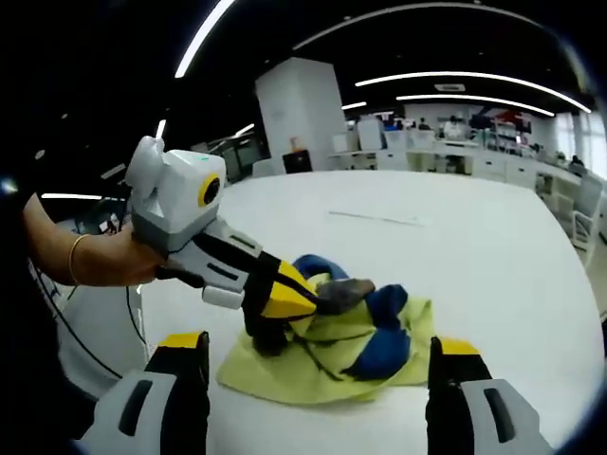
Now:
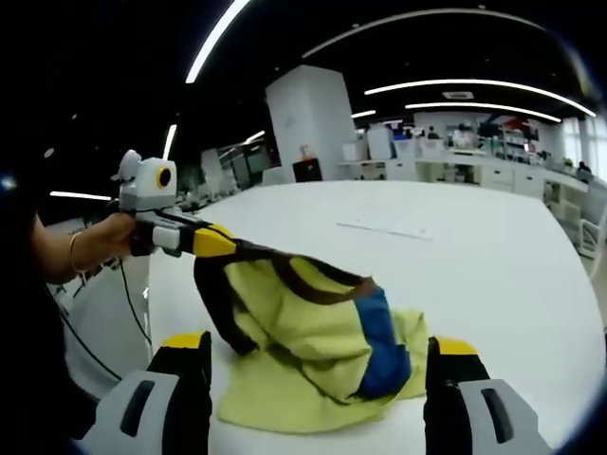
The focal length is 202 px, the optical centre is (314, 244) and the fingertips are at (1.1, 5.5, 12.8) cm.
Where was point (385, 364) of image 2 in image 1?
[385, 347]
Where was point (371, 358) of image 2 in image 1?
[369, 341]
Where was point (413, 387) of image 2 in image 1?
[412, 371]
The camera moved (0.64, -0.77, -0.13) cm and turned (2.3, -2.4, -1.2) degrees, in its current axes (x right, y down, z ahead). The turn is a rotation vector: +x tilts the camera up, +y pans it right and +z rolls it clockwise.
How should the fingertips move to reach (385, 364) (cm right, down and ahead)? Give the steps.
In image 1: (385, 347)
Lens distortion: too large to triangulate
Estimated depth ≈ 15.0 cm
Right of the camera ≈ 6.4 cm
Down from the camera ≈ 10.8 cm
From the fingertips = (right, down, depth) − fingertips = (6.4, 10.8, 15.0) − (1.1, 5.5, 12.8) = (5.3, 5.3, 2.2) cm
Between the fingers? no
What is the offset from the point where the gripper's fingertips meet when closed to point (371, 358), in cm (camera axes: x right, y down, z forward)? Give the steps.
In image 1: (369, 341)
Lens distortion: too large to triangulate
Estimated depth ≈ 15.8 cm
Right of the camera ≈ 5.2 cm
Down from the camera ≈ 10.5 cm
From the fingertips = (right, down, depth) − fingertips = (5.2, 10.5, 15.8) − (1.1, 5.5, 12.8) = (4.1, 5.0, 3.0) cm
Between the fingers? no
